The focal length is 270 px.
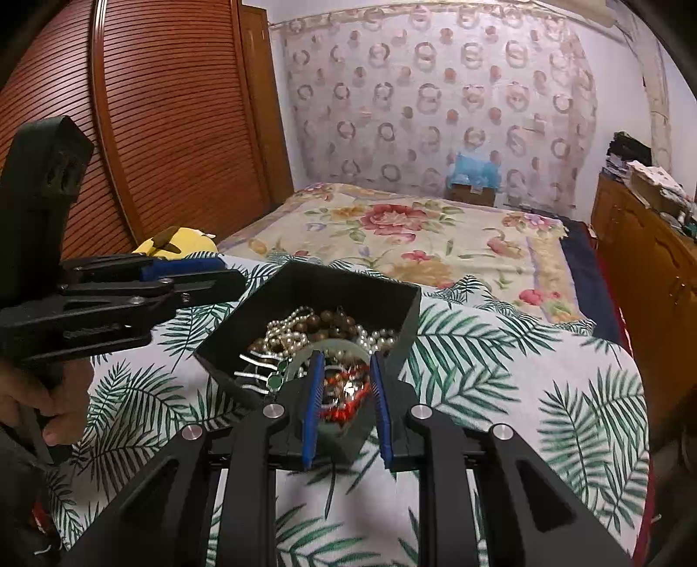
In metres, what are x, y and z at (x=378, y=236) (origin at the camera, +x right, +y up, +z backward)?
(0.116, 0.214, -0.971)

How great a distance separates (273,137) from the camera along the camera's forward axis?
175.9 cm

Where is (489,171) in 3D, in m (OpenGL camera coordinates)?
(0.971, 0.840, -1.503)

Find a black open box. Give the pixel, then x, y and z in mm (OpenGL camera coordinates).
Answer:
(330,284), at (-14, 9, -236)

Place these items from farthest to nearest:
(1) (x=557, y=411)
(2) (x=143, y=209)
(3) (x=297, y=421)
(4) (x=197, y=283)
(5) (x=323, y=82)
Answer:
(5) (x=323, y=82)
(2) (x=143, y=209)
(1) (x=557, y=411)
(4) (x=197, y=283)
(3) (x=297, y=421)

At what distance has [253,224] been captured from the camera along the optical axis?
3.540 ft

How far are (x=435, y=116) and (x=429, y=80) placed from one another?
278mm

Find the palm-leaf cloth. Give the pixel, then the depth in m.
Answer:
[500,371], 0.191 m

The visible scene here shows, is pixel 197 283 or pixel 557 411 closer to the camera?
pixel 197 283

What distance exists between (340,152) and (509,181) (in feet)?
4.299

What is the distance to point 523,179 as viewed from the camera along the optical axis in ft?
4.733

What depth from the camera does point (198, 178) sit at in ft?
2.895

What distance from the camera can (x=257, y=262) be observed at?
1.199 feet

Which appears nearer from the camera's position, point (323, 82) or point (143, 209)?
point (143, 209)

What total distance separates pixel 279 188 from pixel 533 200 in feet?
5.577

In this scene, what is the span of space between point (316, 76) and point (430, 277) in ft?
6.176

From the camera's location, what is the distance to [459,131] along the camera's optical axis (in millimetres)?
1485

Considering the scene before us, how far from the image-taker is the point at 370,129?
1720mm

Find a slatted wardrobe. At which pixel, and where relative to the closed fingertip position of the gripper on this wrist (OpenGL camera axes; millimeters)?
(165, 122), offset (-659, 662, -525)

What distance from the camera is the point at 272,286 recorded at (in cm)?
23.5
